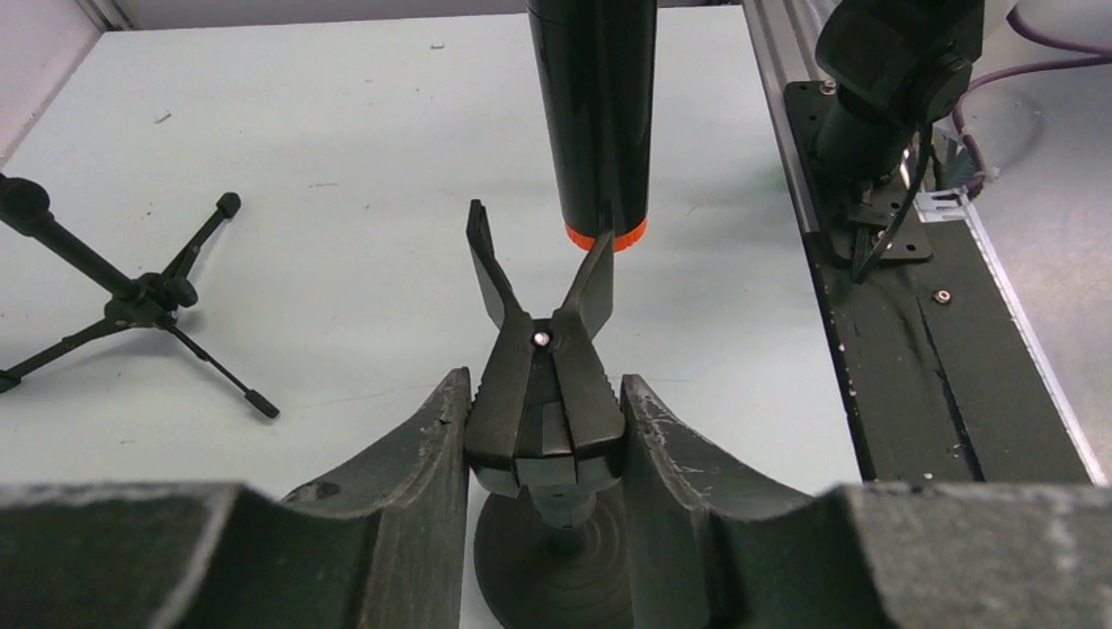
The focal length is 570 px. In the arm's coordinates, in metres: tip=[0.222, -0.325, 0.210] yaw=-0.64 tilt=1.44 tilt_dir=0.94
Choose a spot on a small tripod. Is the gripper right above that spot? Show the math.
Small tripod: pixel (148, 298)
Going straight down, the gripper lands at: (553, 387)
Error right in the picture ≈ -0.286 m
Error up in the picture ≈ 0.148 m
Picture right, in the arm's axes = (cos(yaw), sin(yaw)) = (cos(-0.64), sin(-0.64)) = (0.802, -0.597)
Picture up, in the arm's axes = (-sin(yaw), cos(yaw)) = (0.597, 0.802)
Move = error right × picture right + error up × picture up = -0.286 × (0.802, -0.597) + 0.148 × (0.597, 0.802) = (-0.141, 0.289) m
Target = tip + move = (0.222, -0.325) + (-0.141, 0.289) = (0.081, -0.036) m
Distance to move = √((-0.141)² + 0.289²) = 0.322 m
Lined up (within 0.02 m)? 0.322 ≥ 0.02, so no
